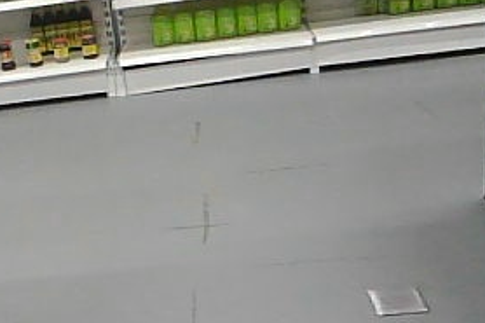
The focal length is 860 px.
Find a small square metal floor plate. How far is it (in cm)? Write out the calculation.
Location: (391, 301)
Edges: (370, 302), (423, 302)
Size in the image = 423 − 370 = 53 px
True size ≈ 11.6 cm
Depth = focal length × true size / size in the image = 860 × 11.6 / 53 = 188.2 cm
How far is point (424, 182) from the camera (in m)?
2.61
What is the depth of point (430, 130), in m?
3.02
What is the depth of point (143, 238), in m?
2.51
